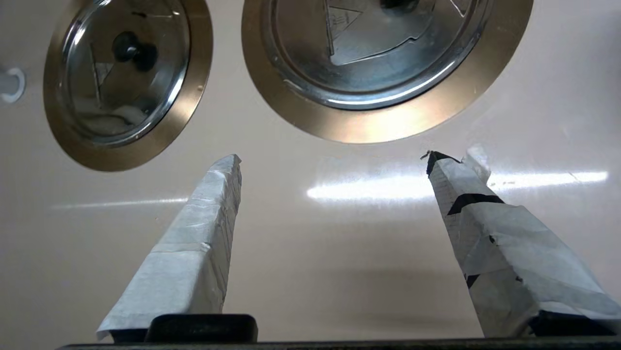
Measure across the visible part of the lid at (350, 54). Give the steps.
Actual size ~ 19.9 cm
Endpoints: (271, 54), (467, 54)
Size in the image = 467 - 271 = 196 px
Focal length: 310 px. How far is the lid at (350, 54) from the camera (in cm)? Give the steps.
Distance = focal length * actual size / size in the image = 310 * 19.9 / 196 = 31.5 cm
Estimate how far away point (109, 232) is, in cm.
42.0
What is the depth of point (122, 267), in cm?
40.6
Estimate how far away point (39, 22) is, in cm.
49.9
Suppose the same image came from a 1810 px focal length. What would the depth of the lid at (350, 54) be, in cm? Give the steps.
Distance = focal length * actual size / size in the image = 1810 * 19.9 / 196 = 183.8 cm
